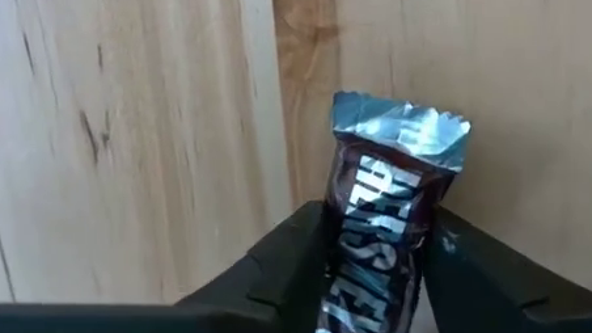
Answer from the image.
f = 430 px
- gap fingertips the dark brown candy bar at [377, 190]: 3 centimetres
